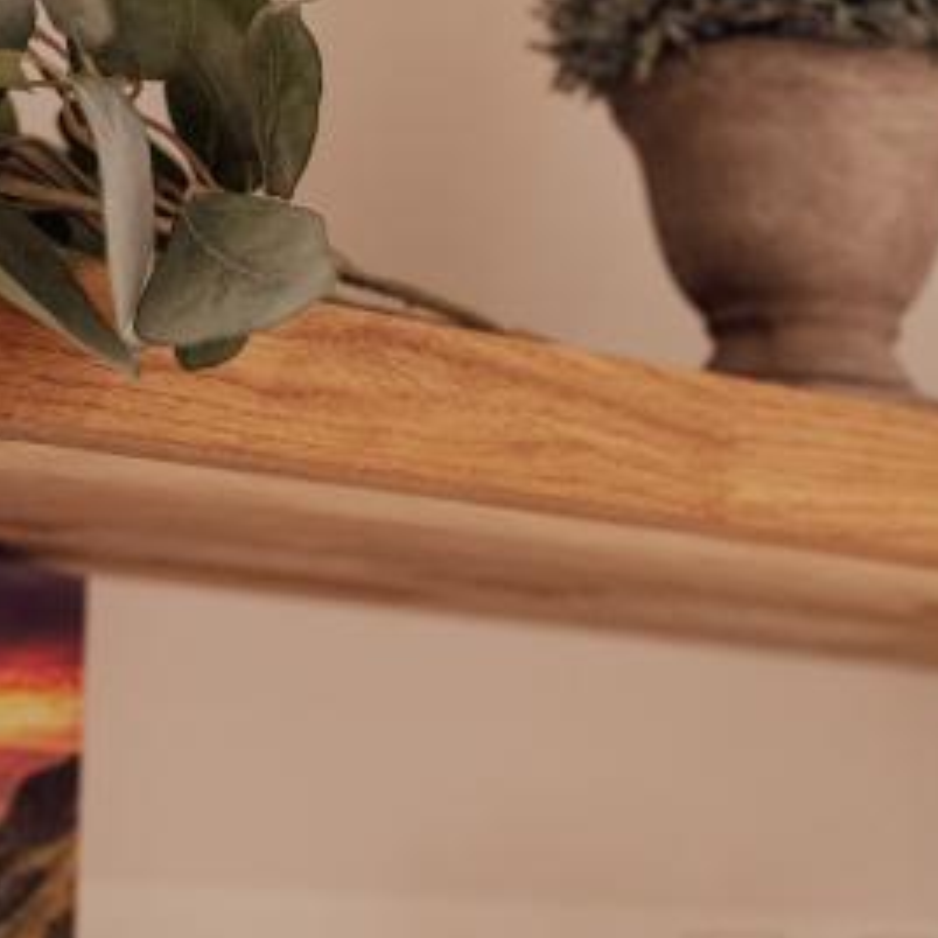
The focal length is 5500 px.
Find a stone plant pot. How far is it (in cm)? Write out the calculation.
Position in the image: (803, 197)
Endpoints: (782, 40), (831, 386)
Size in pixels = sqrt((831 - 782)**2 + (386 - 40)**2) = 349 px
Actual size ~ 11.5 cm
Depth = focal length * actual size / size in pixels = 5500 * 11.5 / 349 = 181.2 cm
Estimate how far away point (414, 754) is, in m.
1.956
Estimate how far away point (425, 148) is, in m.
1.950
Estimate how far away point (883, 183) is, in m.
1.809
